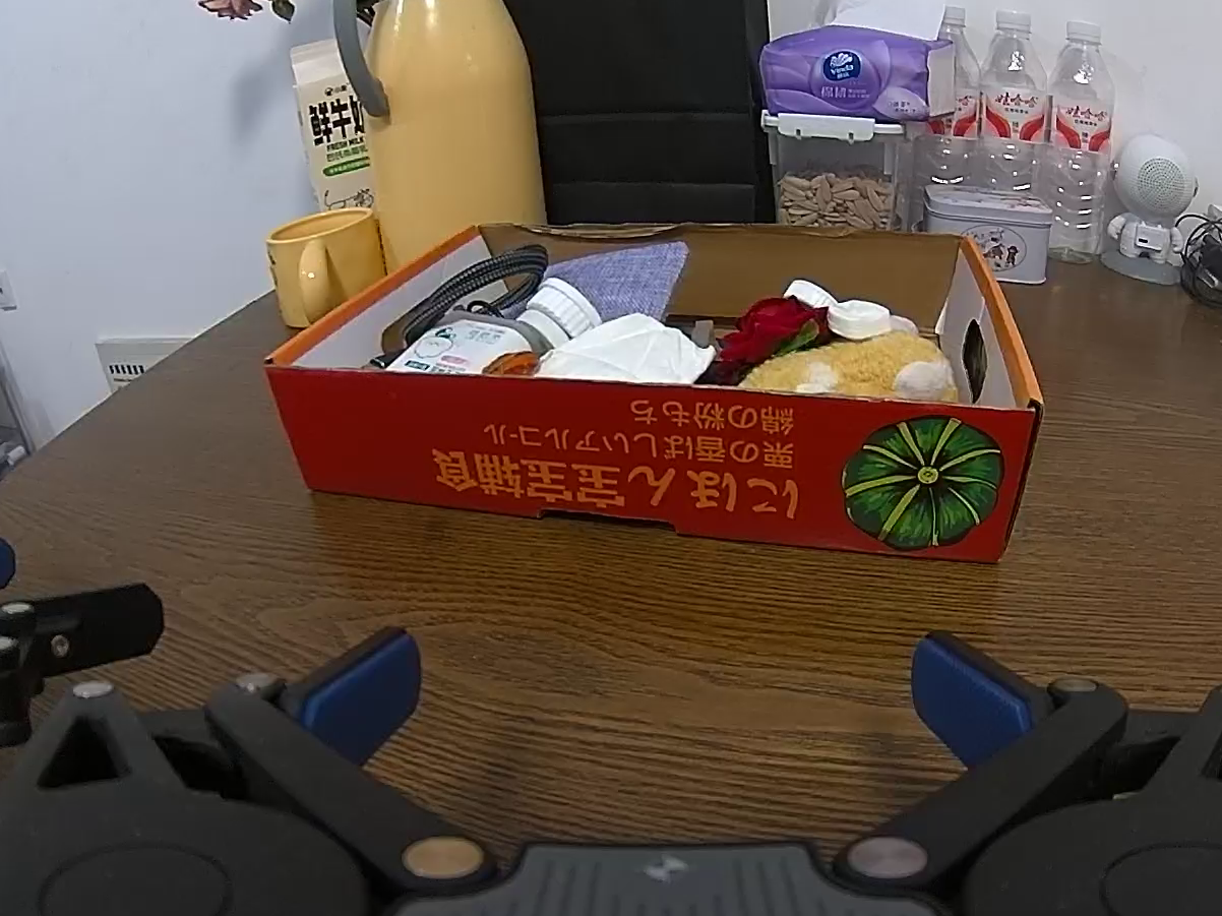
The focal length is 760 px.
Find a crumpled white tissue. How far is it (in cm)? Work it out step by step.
Pixel: (630, 352)
Edges: (562, 344), (715, 353)
Span in pixels = √((715 - 562)² + (353 - 344)²) = 153 px
True span ≈ 7.2 cm
Depth = focal length · true span / span in pixels = 760 · 7.2 / 153 = 35.8 cm
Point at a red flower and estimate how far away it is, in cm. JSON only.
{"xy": [769, 324], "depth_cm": 33.0}
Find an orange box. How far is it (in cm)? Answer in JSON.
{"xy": [656, 471], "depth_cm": 29.0}
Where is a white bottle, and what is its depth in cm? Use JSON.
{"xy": [564, 311], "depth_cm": 35.8}
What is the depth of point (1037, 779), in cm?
6.6
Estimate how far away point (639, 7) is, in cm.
55.1
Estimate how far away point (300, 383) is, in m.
0.31
